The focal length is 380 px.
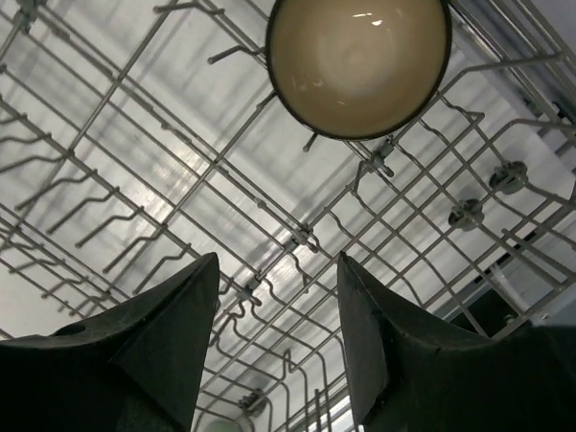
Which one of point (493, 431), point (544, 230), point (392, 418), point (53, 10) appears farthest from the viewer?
point (544, 230)

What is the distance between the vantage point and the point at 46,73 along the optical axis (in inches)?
13.88

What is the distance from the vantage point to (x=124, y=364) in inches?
2.64

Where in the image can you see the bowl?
[358, 56]

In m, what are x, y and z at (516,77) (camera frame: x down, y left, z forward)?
(-0.123, -0.203, 0.330)

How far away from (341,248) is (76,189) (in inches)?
11.36

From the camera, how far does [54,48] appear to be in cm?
34.5

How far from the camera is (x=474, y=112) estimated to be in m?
0.34

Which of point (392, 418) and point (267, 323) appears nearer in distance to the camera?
point (392, 418)

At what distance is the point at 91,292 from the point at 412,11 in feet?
1.42

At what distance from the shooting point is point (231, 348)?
460 millimetres

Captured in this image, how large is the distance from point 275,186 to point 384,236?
12.7 centimetres

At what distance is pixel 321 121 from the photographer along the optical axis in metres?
0.27

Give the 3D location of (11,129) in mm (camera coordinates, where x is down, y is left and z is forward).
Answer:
(-86, 274, 372)

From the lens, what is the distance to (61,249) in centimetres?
41.9

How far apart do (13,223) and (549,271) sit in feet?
1.94

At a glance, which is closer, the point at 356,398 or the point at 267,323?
the point at 356,398

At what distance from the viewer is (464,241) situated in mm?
400
